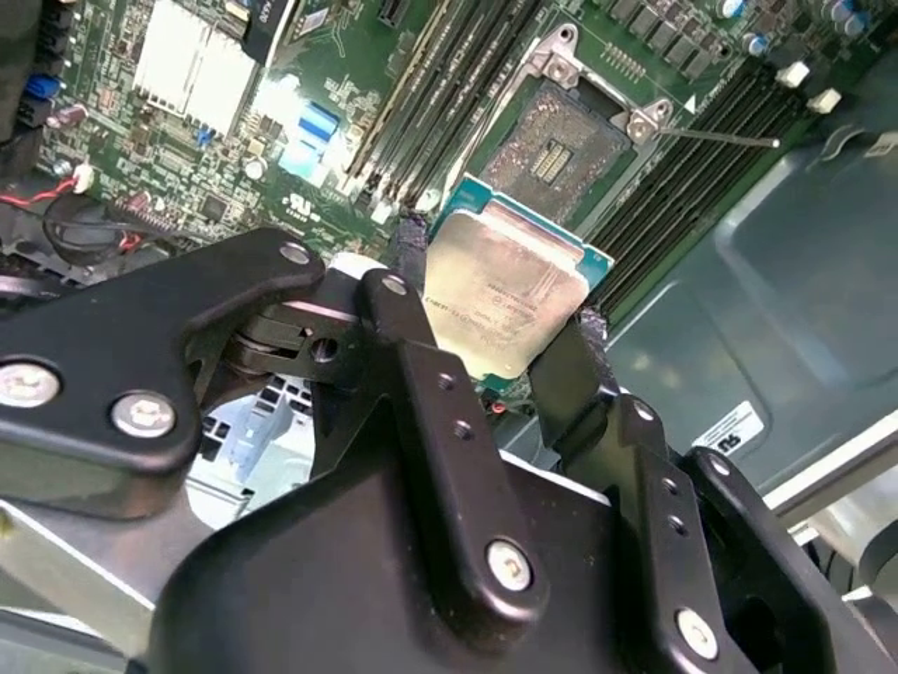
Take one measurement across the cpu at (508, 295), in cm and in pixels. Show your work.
Real size ≈ 4.2 cm
Edges: (427, 245), (560, 328)
Size in the image = √((560 - 427)² + (328 - 245)²) = 157 px
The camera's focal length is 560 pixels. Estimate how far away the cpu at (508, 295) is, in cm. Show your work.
Distance = focal length · real size / size in the image = 560 · 4.2 / 157 = 15.0 cm
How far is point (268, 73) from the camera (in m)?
0.250
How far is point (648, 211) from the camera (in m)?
0.278
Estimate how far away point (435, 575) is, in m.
0.062
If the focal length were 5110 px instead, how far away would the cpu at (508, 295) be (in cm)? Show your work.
Distance = focal length · real size / size in the image = 5110 · 4.2 / 157 = 136.7 cm
